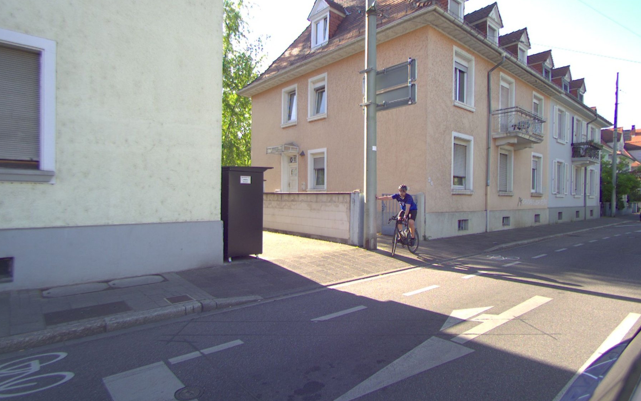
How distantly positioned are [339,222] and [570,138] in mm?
20423

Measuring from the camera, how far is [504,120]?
659 inches

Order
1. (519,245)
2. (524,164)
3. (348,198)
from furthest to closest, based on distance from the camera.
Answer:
(524,164), (519,245), (348,198)

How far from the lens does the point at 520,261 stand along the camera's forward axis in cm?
894

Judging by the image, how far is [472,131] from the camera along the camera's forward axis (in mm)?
14289

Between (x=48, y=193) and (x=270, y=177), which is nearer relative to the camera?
(x=48, y=193)

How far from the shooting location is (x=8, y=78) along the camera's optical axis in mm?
5041

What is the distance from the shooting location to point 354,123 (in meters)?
14.7

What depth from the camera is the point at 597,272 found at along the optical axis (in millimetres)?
7515

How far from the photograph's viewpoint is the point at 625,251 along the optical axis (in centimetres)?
1052

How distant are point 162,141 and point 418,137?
8.84m

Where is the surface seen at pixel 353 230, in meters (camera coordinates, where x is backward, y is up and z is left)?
(-10.06, -0.81, -0.92)

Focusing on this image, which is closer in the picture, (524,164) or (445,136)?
(445,136)

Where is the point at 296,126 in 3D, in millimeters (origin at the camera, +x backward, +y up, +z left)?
(-17640, 3554, 1228)

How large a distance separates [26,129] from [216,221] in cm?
333

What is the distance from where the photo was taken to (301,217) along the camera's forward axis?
39.1ft

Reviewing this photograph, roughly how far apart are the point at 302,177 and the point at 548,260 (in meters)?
10.8

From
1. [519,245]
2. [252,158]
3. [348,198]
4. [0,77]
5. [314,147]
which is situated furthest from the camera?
[252,158]

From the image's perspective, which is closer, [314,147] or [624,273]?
[624,273]

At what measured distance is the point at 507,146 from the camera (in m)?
16.8

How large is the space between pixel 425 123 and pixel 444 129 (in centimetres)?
116

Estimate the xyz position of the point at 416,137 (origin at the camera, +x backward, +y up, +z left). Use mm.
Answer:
(-12533, 2136, -3354)

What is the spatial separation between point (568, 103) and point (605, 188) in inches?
658
